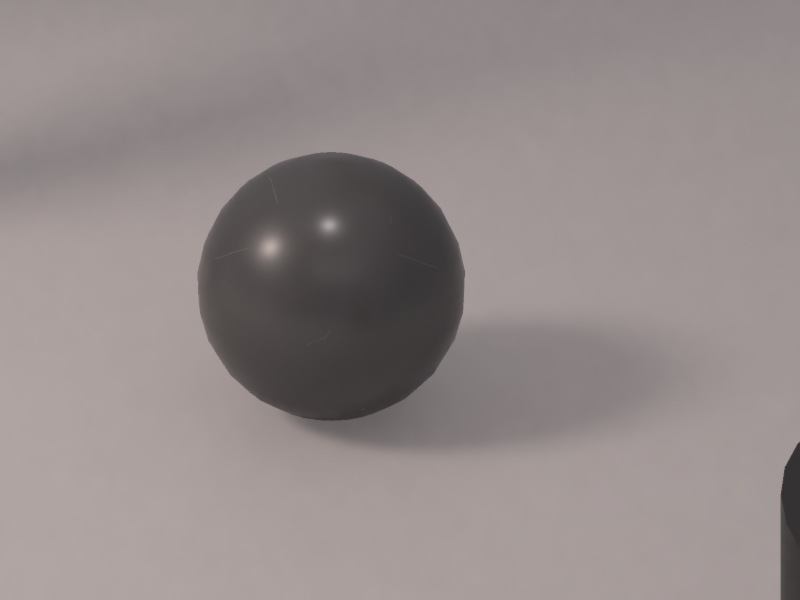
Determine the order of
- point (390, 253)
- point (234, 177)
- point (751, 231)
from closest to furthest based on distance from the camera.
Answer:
point (390, 253) → point (751, 231) → point (234, 177)

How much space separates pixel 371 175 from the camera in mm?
409

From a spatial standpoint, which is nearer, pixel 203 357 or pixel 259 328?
pixel 259 328

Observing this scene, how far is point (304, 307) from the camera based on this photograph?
15.52 inches

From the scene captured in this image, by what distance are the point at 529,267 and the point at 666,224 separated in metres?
0.060

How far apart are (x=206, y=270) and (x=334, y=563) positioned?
8.2cm

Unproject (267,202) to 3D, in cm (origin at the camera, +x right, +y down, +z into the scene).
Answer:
(-3.1, -2.3, 40.4)

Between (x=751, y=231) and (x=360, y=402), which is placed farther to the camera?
(x=751, y=231)

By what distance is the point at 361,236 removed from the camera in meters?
0.397

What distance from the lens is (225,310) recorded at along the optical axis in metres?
0.405

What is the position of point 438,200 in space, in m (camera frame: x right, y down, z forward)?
(0.013, -0.033, 0.574)

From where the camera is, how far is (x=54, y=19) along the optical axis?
76.9 cm

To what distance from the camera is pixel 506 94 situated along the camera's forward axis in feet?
2.232

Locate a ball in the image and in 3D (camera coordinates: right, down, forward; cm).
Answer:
(331, 286), at (-1.6, -0.3, 39.3)

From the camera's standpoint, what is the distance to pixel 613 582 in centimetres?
36.9

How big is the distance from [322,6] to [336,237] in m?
0.421

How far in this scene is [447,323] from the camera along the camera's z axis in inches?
16.24

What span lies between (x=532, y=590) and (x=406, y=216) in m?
0.094
